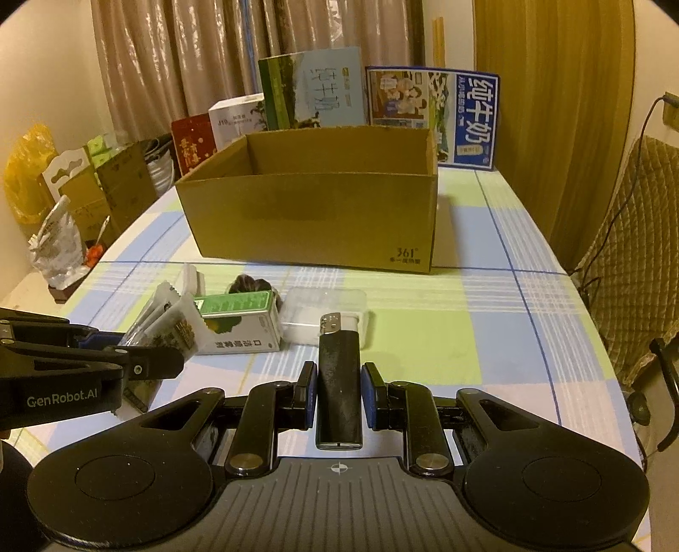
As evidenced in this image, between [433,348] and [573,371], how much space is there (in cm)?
15.6

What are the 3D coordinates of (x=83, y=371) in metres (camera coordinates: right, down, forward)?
(-0.095, 0.029, 0.088)

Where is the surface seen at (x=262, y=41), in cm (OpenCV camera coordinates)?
(-35.8, -118.1, 111.1)

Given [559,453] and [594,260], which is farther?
[594,260]

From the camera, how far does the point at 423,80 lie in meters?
0.520

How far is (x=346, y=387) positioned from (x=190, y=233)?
0.491 m

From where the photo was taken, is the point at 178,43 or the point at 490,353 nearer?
the point at 490,353

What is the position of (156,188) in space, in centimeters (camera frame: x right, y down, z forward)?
(-94.4, -54.2, 138.6)

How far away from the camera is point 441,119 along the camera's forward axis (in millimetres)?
567

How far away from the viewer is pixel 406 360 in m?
0.293

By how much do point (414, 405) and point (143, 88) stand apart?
6.811 ft

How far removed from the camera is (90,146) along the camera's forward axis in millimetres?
1073

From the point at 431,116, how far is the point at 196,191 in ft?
1.602

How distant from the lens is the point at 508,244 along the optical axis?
1.363 feet

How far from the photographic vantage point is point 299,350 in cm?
31.4

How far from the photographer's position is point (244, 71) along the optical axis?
3.943 ft

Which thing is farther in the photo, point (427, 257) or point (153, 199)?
point (153, 199)

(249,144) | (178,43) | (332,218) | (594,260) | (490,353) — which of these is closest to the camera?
(490,353)

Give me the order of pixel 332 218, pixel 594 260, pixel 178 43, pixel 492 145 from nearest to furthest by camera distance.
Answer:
pixel 332 218
pixel 492 145
pixel 594 260
pixel 178 43

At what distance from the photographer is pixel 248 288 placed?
347 mm

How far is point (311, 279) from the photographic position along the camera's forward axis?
399 millimetres

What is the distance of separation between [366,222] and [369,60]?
1325mm

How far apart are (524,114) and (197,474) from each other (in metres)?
0.862
